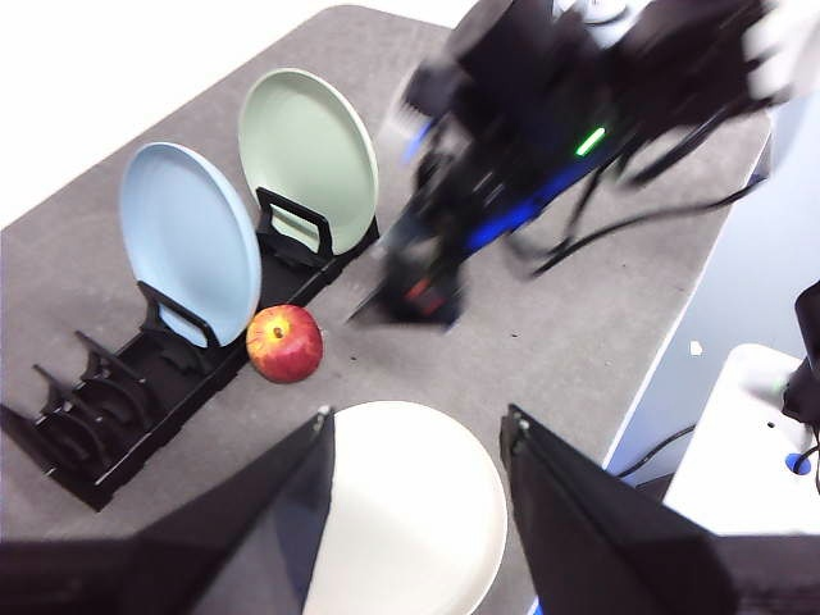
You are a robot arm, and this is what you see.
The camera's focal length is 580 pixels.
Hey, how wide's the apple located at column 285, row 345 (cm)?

Close to 7.1 centimetres.

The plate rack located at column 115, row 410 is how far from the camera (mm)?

The depth is 550 millimetres.

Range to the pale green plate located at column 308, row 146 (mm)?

It's 641 millimetres away.

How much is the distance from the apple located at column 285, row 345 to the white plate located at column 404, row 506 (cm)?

Best guess: 17.9 centimetres.

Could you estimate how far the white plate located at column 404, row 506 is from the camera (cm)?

49.1 centimetres, roughly.

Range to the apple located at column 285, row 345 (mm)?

536 millimetres from the camera.

